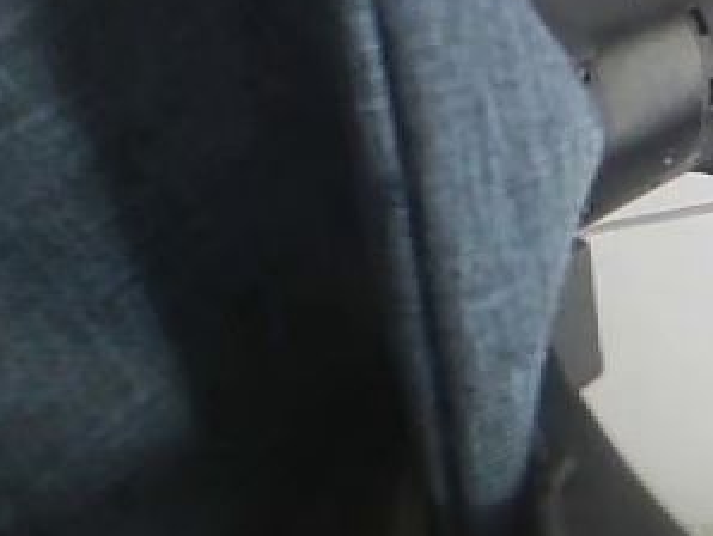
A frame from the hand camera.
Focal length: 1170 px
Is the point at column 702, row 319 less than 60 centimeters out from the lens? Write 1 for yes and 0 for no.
0

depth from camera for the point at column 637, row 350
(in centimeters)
That's 107.9 centimeters.

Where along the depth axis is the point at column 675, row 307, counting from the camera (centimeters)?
Close to 103.6 centimeters.

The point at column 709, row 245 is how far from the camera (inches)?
Its depth is about 38.9 inches.

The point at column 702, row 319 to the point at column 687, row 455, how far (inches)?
approx 6.2 inches

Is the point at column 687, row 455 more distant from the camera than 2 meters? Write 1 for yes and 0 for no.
0

